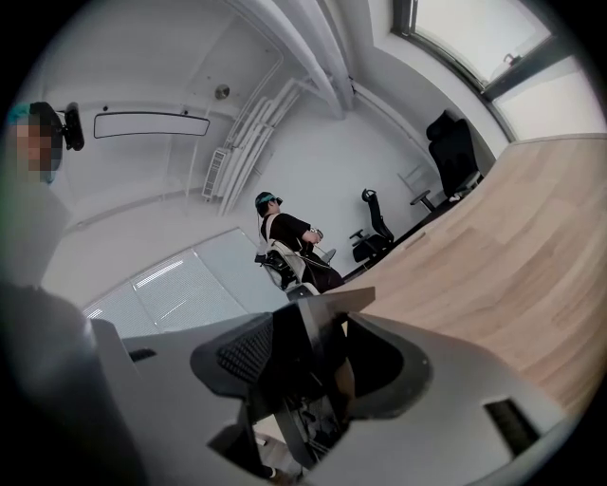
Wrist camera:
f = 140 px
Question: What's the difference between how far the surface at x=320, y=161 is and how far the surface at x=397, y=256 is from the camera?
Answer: roughly 146 centimetres

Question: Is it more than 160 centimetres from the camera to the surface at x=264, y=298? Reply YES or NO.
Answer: YES

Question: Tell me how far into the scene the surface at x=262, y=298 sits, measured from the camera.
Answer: roughly 224 centimetres

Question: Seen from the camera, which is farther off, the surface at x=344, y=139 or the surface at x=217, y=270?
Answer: the surface at x=217, y=270

